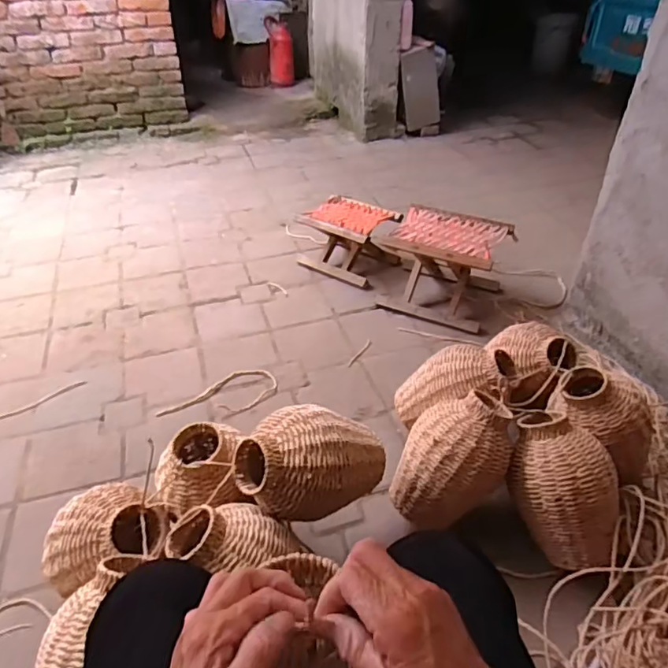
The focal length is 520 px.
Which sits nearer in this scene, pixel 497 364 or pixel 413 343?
pixel 497 364

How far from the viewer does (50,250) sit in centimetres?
194.7

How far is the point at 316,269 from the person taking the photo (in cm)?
177.8

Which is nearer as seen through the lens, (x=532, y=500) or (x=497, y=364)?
(x=532, y=500)

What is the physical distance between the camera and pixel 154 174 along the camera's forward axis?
2.586 m

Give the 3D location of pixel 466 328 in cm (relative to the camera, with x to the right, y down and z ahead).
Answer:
(39.3, -1.5, 154.4)

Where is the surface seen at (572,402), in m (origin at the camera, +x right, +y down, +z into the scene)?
(0.460, 0.133, 1.006)

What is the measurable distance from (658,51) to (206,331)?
1286 mm

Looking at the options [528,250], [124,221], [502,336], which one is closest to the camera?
[502,336]

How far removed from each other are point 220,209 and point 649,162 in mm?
1624

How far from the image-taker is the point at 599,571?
2.854 feet

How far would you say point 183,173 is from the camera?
2611mm

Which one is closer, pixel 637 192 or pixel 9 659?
pixel 9 659

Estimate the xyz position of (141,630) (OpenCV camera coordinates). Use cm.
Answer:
(-15.2, 23.5, 41.3)

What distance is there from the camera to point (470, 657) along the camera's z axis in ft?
0.990

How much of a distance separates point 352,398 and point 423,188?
5.234 ft

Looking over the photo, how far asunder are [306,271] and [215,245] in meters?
0.413

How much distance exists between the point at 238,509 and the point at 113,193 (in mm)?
2014

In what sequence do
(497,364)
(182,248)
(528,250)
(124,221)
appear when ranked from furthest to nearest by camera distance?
(528,250) > (124,221) > (182,248) > (497,364)

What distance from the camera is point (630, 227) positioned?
1267 mm

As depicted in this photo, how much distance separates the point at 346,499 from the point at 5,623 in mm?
606

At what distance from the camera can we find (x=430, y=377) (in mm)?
1079

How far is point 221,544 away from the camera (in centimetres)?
70.4
